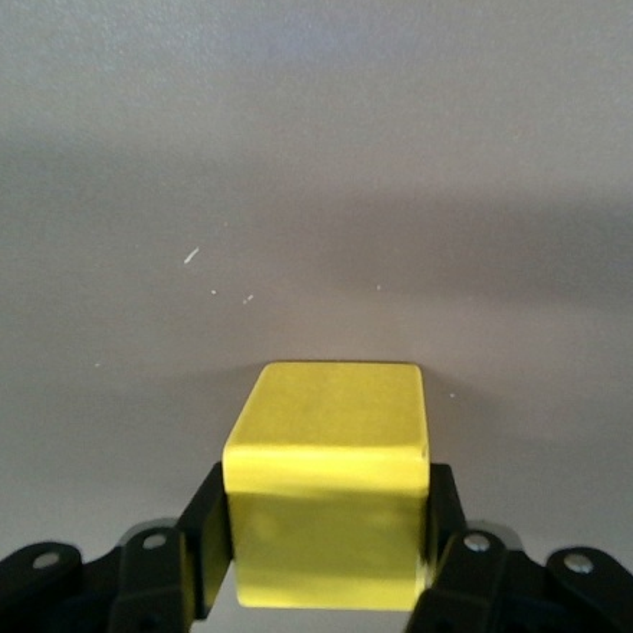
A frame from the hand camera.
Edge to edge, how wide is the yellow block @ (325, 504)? 4.8 centimeters
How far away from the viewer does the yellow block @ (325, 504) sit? 13.2 centimeters
